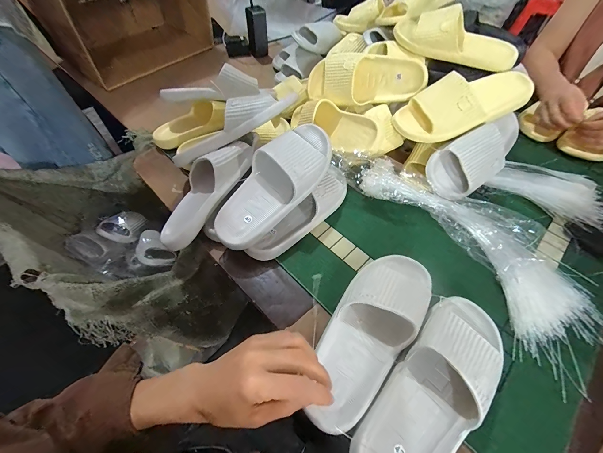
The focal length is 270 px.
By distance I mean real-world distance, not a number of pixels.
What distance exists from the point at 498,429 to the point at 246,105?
0.598 m

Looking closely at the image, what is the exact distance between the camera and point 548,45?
78.3 cm

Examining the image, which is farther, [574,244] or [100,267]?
[100,267]

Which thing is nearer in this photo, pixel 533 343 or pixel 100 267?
pixel 533 343

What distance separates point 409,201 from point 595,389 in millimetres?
362

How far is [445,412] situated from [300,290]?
0.242 meters

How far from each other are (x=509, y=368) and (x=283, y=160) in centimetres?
44.6

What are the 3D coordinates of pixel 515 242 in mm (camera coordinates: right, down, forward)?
(346, 25, 431)

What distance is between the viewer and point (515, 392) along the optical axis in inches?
14.21

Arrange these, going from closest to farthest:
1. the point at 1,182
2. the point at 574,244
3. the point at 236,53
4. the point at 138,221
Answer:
1. the point at 574,244
2. the point at 1,182
3. the point at 138,221
4. the point at 236,53

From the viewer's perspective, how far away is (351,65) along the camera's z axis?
55.6 cm

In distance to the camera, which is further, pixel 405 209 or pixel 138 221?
pixel 138 221

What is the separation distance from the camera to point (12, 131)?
62.2 cm

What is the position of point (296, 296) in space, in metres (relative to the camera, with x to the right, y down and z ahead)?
(-0.007, 0.112, 0.426)

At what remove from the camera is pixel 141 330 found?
0.621 metres

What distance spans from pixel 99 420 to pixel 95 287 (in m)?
0.280

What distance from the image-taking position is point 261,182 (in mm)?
447

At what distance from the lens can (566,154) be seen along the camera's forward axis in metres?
0.655

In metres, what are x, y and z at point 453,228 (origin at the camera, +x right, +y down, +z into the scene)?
(0.281, 0.005, 0.495)

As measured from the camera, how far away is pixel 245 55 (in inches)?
37.37

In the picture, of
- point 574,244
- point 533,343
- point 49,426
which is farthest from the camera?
point 574,244

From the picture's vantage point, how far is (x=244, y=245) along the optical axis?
0.431 metres

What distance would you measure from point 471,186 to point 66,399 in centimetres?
68.4
